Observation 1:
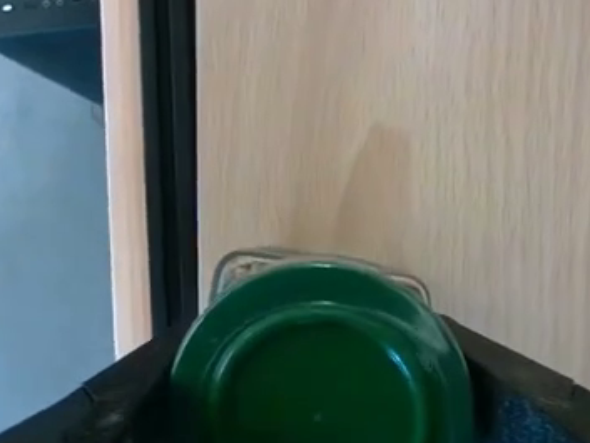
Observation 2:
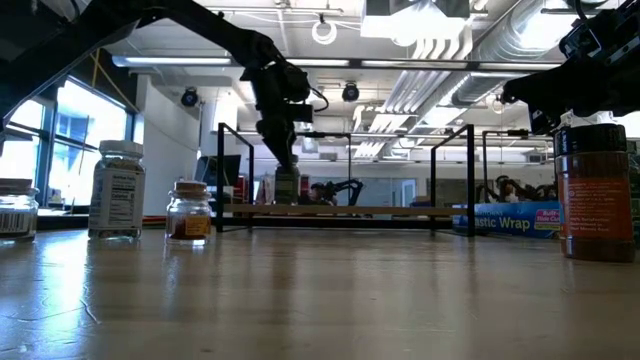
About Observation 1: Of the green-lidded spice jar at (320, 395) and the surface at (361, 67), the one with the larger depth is the surface at (361, 67).
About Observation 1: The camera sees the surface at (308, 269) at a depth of 7.5 cm.
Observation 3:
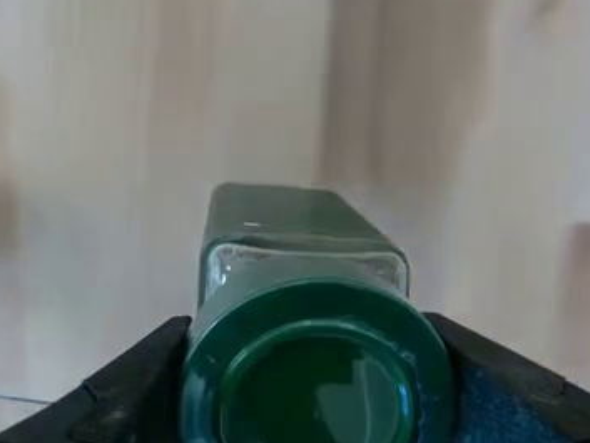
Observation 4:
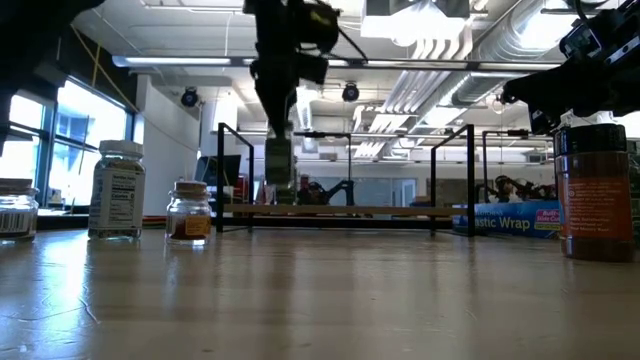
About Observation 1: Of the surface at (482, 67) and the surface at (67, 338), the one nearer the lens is the surface at (482, 67).
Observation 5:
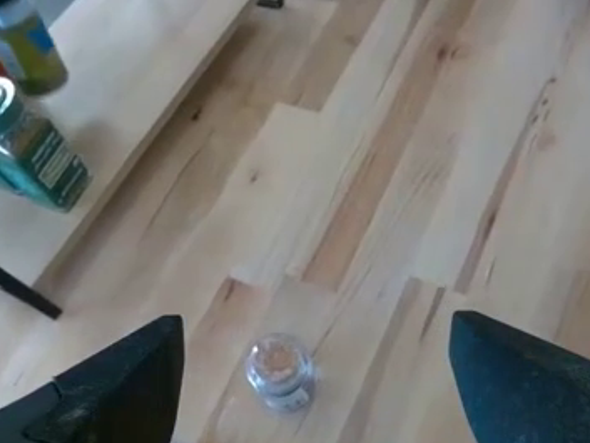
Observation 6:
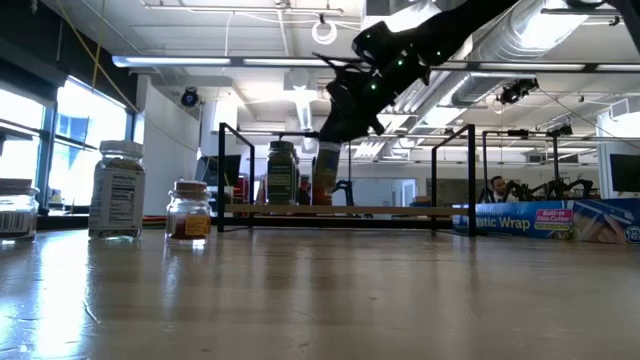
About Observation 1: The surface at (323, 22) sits 17.9 cm from the camera.
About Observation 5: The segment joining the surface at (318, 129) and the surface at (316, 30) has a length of 13.2 cm.
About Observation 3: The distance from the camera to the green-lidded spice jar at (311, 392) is 8.2 cm.
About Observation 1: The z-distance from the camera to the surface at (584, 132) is 17.5 cm.
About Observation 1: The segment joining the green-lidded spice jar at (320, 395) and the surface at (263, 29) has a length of 13.9 cm.
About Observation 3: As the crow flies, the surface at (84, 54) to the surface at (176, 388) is 16.9 cm.
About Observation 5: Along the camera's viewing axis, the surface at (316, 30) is 56.7 cm out.
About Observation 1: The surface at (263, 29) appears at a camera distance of 18.0 cm.
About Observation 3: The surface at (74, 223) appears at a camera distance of 21.8 cm.
